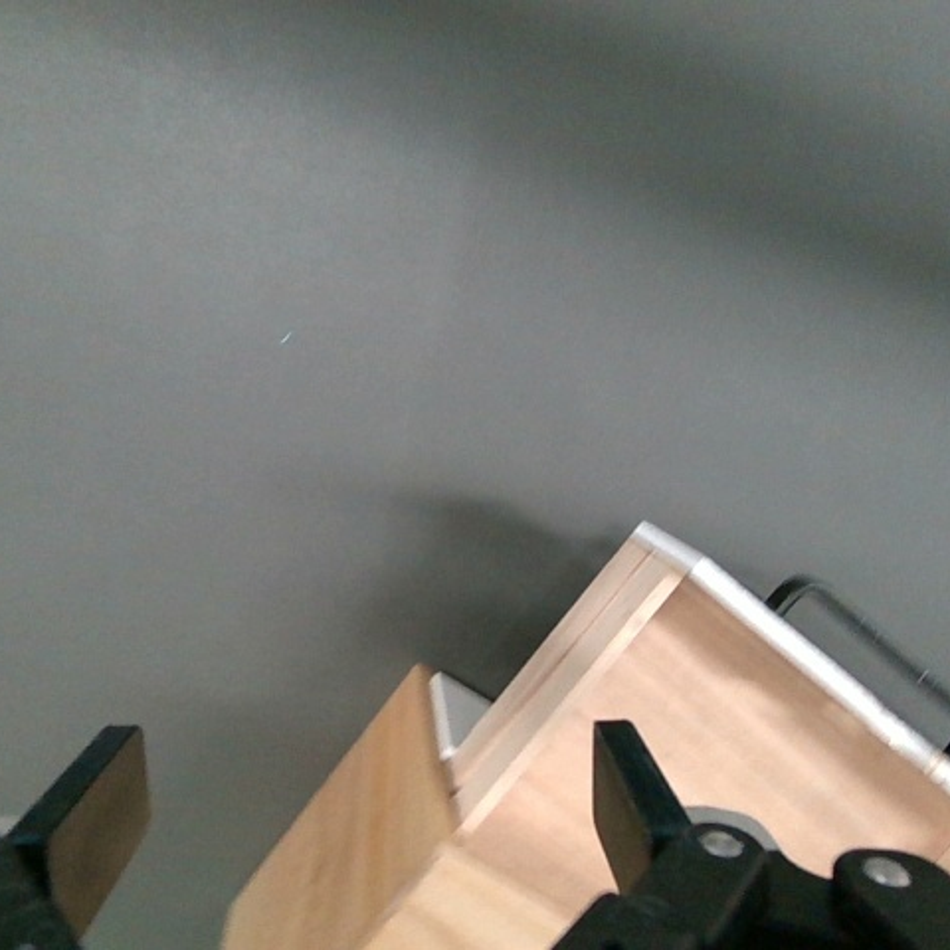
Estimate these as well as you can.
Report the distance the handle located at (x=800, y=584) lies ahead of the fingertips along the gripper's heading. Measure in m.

Around 0.255 m.

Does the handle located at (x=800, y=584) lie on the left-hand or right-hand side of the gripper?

Right.

